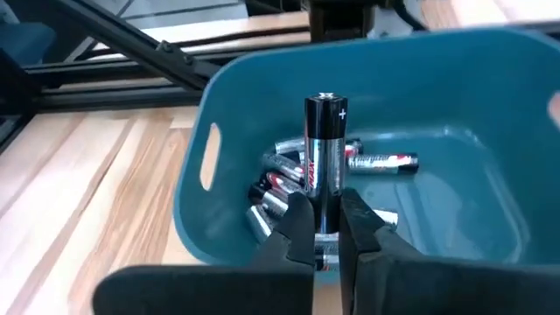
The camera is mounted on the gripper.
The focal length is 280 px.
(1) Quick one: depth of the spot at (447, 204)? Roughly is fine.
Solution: 8 inches
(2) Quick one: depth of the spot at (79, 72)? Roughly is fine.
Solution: 14 inches
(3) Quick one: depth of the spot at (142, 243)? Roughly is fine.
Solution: 8 inches
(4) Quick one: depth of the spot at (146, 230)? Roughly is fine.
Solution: 9 inches
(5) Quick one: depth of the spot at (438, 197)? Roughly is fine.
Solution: 8 inches
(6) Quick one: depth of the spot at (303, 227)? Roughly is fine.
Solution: 3 inches
